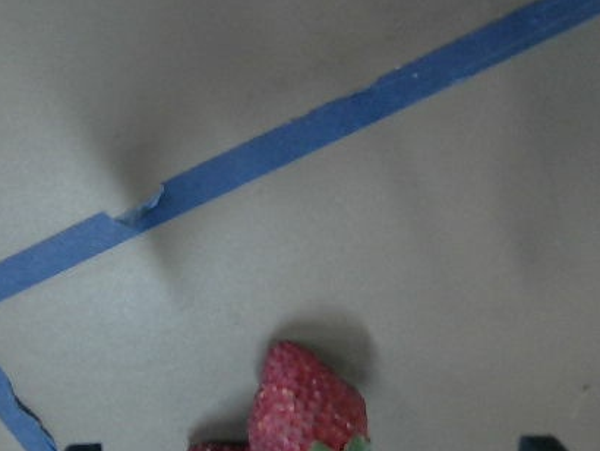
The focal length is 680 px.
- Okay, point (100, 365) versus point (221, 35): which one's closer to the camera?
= point (221, 35)
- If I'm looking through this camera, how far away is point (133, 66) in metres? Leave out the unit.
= 0.155
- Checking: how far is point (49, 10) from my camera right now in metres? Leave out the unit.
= 0.148
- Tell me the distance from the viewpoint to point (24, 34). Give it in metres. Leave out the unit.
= 0.149
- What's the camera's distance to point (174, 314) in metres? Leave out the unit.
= 0.182
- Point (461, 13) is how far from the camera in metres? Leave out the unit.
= 0.158
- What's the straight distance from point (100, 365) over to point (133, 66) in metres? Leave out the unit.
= 0.083
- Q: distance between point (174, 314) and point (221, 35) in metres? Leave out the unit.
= 0.074
